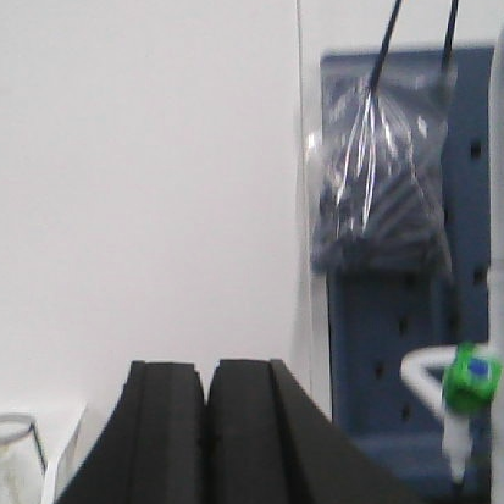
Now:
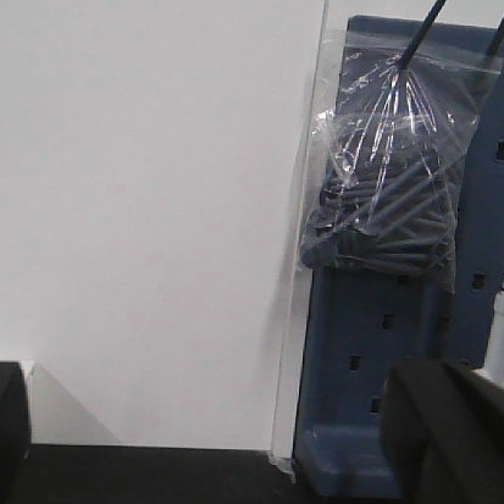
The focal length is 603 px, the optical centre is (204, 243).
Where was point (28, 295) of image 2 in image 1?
[74, 338]
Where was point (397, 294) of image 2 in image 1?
[406, 293]
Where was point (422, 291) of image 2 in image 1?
[429, 287]
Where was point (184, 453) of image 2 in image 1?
hidden
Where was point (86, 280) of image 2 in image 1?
[123, 317]
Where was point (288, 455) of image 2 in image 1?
hidden
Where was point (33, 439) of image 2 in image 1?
hidden
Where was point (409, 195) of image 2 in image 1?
[397, 197]
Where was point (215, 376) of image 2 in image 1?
hidden
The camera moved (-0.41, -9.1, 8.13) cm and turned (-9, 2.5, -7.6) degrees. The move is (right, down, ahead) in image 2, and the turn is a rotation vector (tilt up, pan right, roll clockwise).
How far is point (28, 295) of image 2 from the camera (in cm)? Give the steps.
Same point in image 1: (74, 338)
Lens distortion: small
With the camera's turn undone = (74, 338) rotated by (9, -2.5, 7.6) degrees = (42, 224)
Disparity in y = 224 − 295 = -71 px
Pixels from centre = 224 − 243 = -19 px
Depth = (focal length × move down − pixels from centre × move ahead) ÷ disparity = (603 × (-9.1) − (-19) × 8.13) ÷ (-71) = (-5487.3 − (-154.47)) ÷ (-71) = -5332.83 ÷ (-71) = 75.1 cm
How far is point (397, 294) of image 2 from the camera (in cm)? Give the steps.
Same point in image 1: (406, 293)
Lens distortion: small
With the camera's turn undone = (406, 293) rotated by (9, -2.5, 7.6) degrees = (374, 222)
Disparity in y = 222 − 294 = -72 px
Pixels from centre = 222 − 243 = -21 px
Depth = (focal length × move down − pixels from centre × move ahead) ÷ disparity = (603 × (-9.1) − (-21) × 8.13) ÷ (-72) = (-5487.3 − (-170.73)) ÷ (-72) = -5316.57 ÷ (-72) = 73.8 cm
